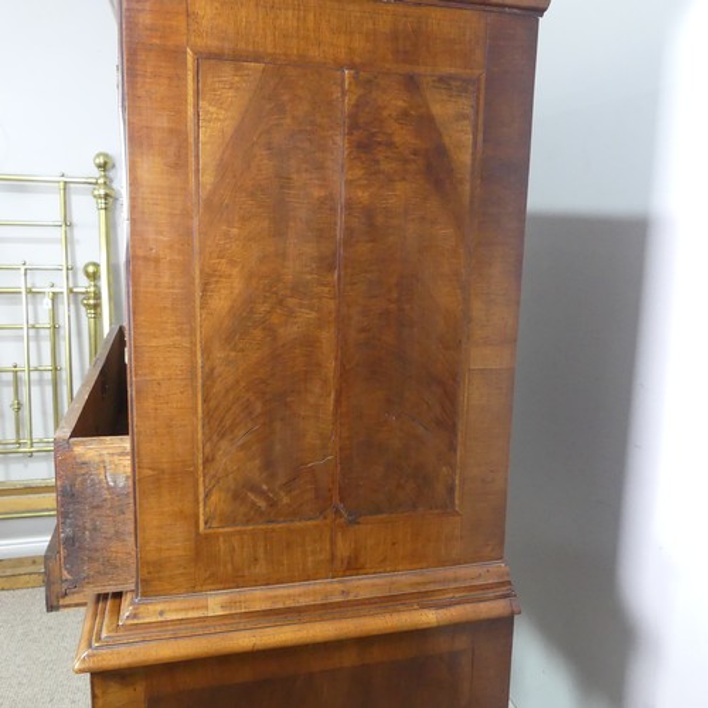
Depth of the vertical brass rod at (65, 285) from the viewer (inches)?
131.2 inches.

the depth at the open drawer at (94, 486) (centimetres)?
155.8 centimetres.

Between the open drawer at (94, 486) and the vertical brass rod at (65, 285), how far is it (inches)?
74.7 inches.

